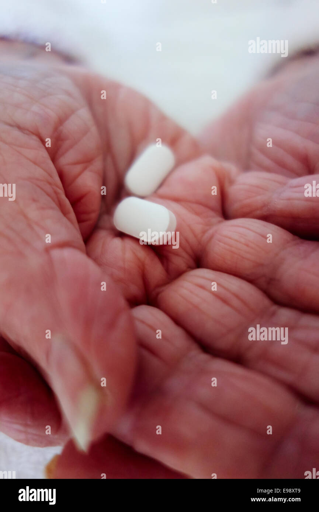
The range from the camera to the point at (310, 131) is 7.0 inches.
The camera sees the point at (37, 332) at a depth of 3.6 inches.
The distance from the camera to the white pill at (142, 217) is 5.2 inches.
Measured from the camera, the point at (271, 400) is 3.8 inches away.
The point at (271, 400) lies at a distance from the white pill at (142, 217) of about 2.3 inches.
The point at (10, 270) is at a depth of 3.8 inches.
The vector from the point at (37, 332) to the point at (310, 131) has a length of 5.0 inches.
